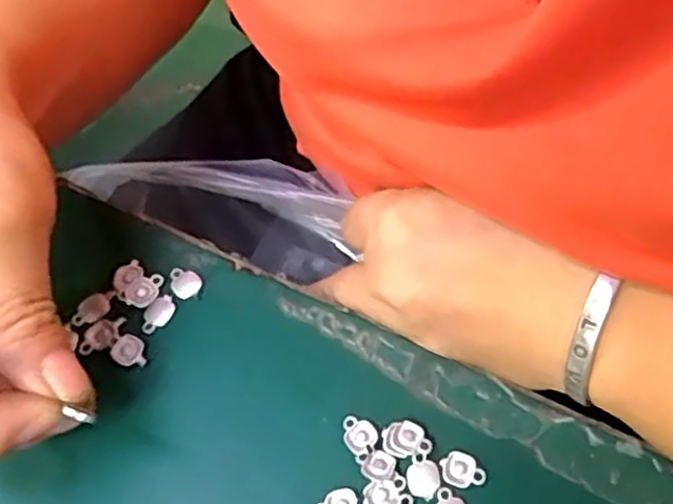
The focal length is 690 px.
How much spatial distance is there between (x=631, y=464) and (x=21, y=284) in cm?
18.5

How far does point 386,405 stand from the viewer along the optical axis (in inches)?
8.94

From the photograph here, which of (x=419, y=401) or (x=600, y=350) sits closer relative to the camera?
(x=600, y=350)

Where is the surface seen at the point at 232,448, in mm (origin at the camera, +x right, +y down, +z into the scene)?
(-31, 62, 232)

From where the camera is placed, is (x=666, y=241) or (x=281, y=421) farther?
(x=281, y=421)

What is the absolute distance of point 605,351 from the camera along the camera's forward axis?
18.6 centimetres

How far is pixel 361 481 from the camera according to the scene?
0.712ft

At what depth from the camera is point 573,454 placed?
211 millimetres

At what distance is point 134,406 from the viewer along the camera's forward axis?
0.802ft

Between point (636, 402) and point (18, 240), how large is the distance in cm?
17.7

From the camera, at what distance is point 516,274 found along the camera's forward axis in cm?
20.1

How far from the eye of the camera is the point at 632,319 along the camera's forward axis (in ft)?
0.595

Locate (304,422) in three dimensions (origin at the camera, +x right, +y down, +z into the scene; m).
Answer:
(-0.008, 0.055, 0.231)

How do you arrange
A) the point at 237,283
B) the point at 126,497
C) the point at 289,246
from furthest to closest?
the point at 289,246 → the point at 237,283 → the point at 126,497

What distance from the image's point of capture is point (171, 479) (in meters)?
0.230

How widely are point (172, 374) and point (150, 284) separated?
35 millimetres

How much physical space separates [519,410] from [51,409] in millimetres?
135

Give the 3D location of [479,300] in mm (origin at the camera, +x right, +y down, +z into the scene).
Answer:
(44, 15, 208)

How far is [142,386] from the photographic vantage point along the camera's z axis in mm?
247

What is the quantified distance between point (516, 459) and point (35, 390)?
13.9 cm

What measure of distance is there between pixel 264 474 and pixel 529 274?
103 mm

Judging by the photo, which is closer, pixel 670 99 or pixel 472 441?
pixel 670 99

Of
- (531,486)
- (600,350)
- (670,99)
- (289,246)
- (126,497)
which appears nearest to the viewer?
(670,99)
